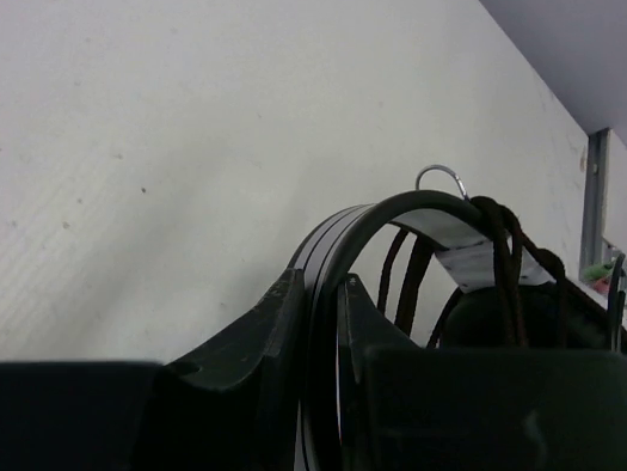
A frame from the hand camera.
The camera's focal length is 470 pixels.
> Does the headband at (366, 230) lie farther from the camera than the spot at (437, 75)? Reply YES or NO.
NO
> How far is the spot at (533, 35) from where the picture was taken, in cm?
54.7 cm
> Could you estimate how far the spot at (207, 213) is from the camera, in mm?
260 mm
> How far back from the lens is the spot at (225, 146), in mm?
276 mm
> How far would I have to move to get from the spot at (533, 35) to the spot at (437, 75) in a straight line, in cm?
21.8 cm
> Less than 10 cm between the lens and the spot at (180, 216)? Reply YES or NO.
NO
